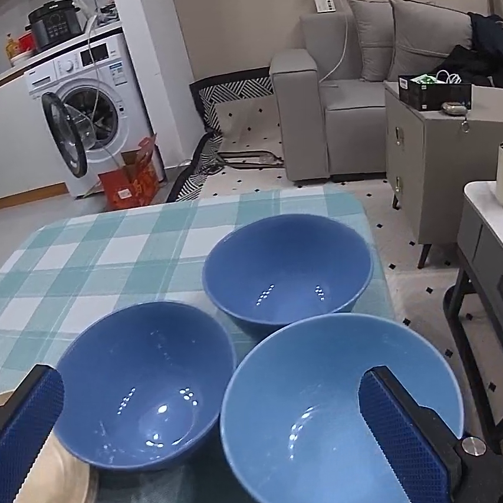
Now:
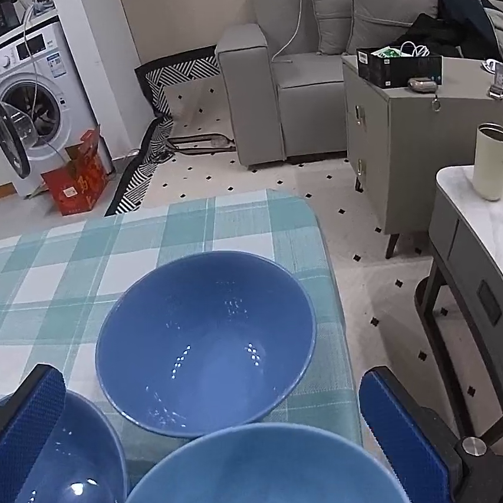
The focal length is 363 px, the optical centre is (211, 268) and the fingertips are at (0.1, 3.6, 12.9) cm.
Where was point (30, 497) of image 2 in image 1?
[119, 407]
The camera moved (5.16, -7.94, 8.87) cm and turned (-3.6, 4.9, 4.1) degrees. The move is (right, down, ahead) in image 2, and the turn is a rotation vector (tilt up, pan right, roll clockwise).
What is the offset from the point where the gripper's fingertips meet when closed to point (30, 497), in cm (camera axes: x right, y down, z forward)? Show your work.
In image 1: (119, 407)
Lens distortion: too large to triangulate
Depth by eye ≈ 24.0 cm
Right of the camera ≈ -15.8 cm
Down from the camera ≈ 20.0 cm
Offset = (right, down, depth) - fingertips = (-15.8, 20.0, 24.0) - (0.1, 3.6, 12.9) = (-15.9, 16.4, 11.1) cm
Between the fingers? no
